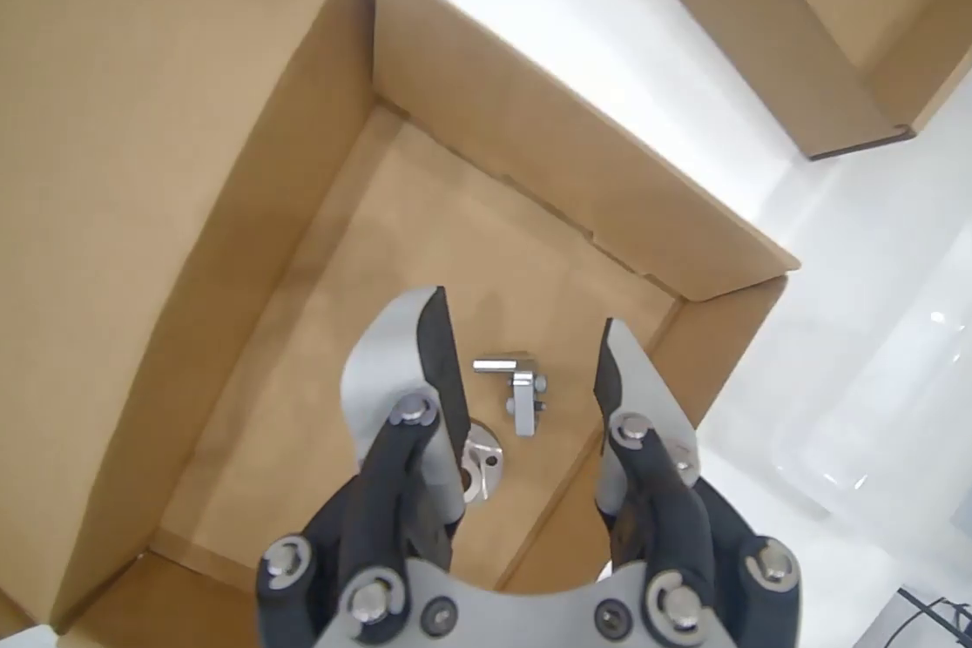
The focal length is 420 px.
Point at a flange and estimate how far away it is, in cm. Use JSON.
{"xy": [482, 466], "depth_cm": 24.4}
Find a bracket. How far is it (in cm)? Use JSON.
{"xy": [519, 392], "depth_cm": 22.8}
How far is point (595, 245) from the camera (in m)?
0.24
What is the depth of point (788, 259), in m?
0.18
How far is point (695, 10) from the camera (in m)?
0.22
